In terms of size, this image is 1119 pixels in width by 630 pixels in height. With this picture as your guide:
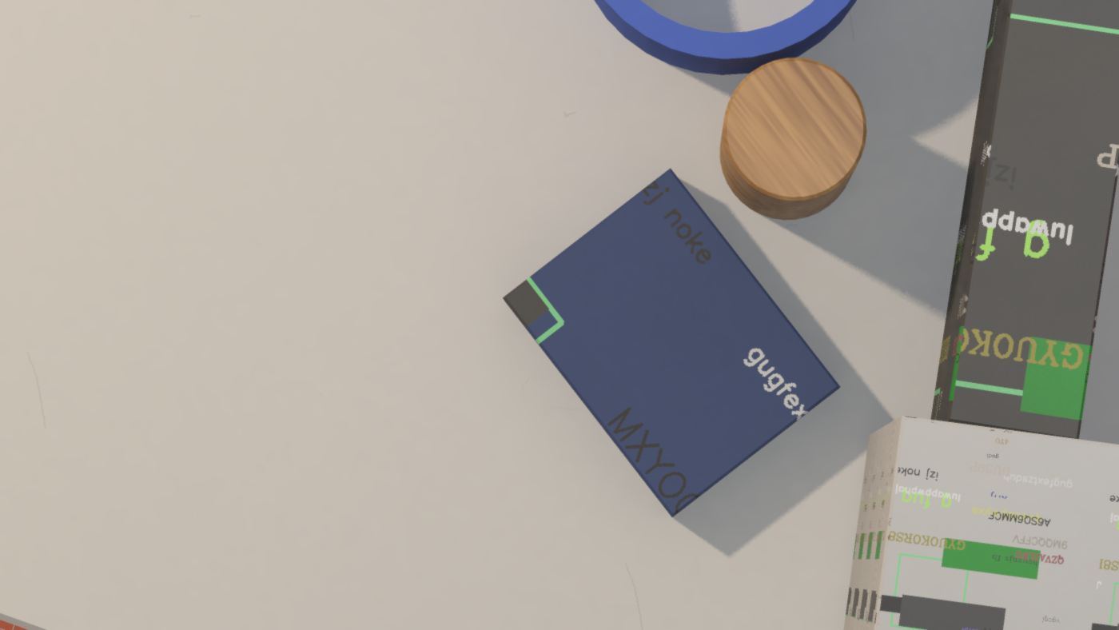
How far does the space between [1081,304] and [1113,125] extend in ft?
0.167

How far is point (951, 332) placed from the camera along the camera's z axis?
1.435 m

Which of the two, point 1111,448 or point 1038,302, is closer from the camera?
point 1111,448

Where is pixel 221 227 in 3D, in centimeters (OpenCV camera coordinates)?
(-10.1, -2.6, 148.7)

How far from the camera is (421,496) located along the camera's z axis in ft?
4.861

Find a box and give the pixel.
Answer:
(671,342)

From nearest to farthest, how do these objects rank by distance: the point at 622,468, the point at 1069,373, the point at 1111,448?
the point at 1111,448
the point at 1069,373
the point at 622,468

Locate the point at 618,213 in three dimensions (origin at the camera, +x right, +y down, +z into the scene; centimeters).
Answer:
(1.7, -3.0, 146.3)

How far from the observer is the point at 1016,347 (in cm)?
138.8

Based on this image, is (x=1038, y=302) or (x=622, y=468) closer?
(x=1038, y=302)

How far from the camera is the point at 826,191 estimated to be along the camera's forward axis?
4.601ft

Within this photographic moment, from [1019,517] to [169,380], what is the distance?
12.33 inches

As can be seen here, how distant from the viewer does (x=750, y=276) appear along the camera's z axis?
146.1cm

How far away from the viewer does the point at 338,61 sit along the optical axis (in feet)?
4.883

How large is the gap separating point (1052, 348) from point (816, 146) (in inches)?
3.44

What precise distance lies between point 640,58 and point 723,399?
0.352ft

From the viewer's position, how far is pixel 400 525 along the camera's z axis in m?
1.481

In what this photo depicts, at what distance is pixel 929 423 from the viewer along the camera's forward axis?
1.281 metres
